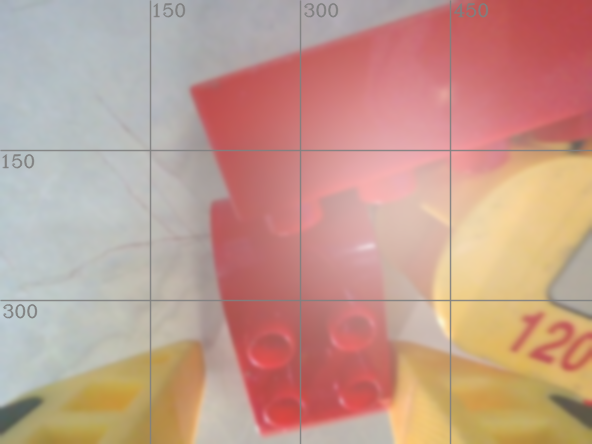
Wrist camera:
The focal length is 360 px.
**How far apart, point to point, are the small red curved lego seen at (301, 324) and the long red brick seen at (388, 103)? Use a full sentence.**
A straight line from the small red curved lego seen at (301, 324) to the long red brick seen at (388, 103) would be 0.042 meters long.

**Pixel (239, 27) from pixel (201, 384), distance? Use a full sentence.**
Between pixel (239, 27) and pixel (201, 384), the distance is 0.082 meters.

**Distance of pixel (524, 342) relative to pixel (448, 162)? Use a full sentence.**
The actual distance between pixel (448, 162) and pixel (524, 342) is close to 0.035 meters.

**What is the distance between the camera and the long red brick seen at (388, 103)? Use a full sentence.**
The long red brick seen at (388, 103) has a depth from the camera of 0.048 meters.

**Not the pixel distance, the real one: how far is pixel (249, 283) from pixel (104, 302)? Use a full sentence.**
Pixel (249, 283) and pixel (104, 302) sit about 0.043 meters from each other.

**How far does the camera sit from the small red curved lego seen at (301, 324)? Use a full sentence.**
The small red curved lego seen at (301, 324) has a depth from the camera of 0.069 meters.

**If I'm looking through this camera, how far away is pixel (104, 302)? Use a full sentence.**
Along the camera's viewing axis, pixel (104, 302) is 0.086 meters out.

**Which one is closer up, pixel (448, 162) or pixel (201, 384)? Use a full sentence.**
The nearer to the camera, of pixel (448, 162) and pixel (201, 384), is pixel (448, 162).

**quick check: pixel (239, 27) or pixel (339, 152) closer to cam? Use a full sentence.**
Between pixel (239, 27) and pixel (339, 152), the one that comes first in depth is pixel (339, 152).

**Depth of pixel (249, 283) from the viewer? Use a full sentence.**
Along the camera's viewing axis, pixel (249, 283) is 0.066 meters out.

